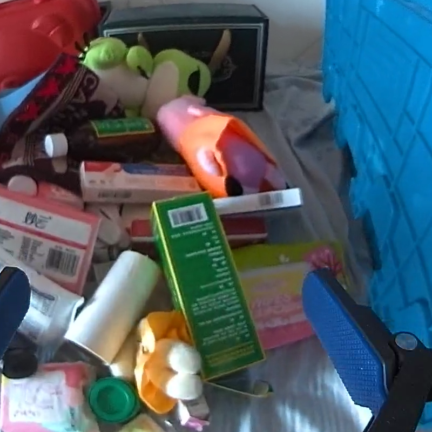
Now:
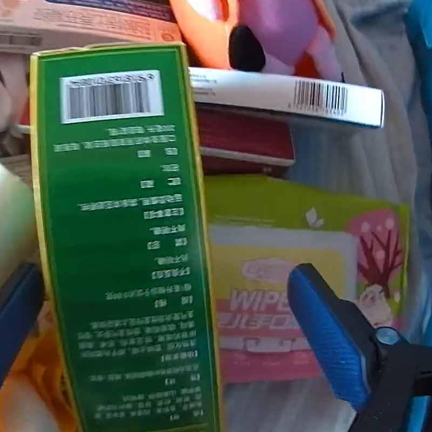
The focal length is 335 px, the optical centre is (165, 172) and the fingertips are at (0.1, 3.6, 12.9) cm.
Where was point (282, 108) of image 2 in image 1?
[254, 209]
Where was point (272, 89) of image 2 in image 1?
[247, 202]
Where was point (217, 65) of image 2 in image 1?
[221, 196]
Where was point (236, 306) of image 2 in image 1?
[255, 306]
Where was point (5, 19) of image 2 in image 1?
[111, 184]
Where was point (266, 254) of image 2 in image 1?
[263, 280]
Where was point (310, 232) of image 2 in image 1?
[283, 265]
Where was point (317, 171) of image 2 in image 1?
[282, 234]
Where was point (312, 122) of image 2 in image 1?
[270, 211]
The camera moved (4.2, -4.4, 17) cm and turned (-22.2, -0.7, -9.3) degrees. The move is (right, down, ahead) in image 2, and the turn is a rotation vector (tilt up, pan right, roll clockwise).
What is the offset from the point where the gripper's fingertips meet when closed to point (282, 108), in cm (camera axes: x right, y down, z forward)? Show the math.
Match in image 1: (254, 209)
Lens distortion: small
Without the rotation = (254, 209) rotated by (22.2, 0.7, 9.3) degrees = (264, 92)
Shift in x = 264 - 282 = -18 px
Pixels from centre = 264 - 165 = 99 px
Depth = (focal length * move right - pixels from centre * move ahead) / shift = (335 * 4.2 - 99 * 17) / (-18) = (1407 - 1683) / (-18) = -276 / (-18) = 15.3 cm
Right of the camera ≈ 5.7 cm
Down from the camera ≈ -3.1 cm
Offset = (right, down, depth) - fingertips = (5.7, -3.1, 15.3) - (0.1, 3.6, 12.9) = (5.6, -6.7, 2.4) cm
If I closed now, would that point be between the fingertips? no
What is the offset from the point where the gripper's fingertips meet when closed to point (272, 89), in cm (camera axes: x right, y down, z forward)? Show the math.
Match in image 1: (247, 202)
Lens distortion: too large to triangulate
Estimated depth ≈ 14.5 cm
Right of the camera ≈ 4.9 cm
Down from the camera ≈ -3.8 cm
Offset = (right, down, depth) - fingertips = (4.9, -3.8, 14.5) - (0.1, 3.6, 12.9) = (4.8, -7.4, 1.6) cm
If I closed now, would that point be between the fingertips? no
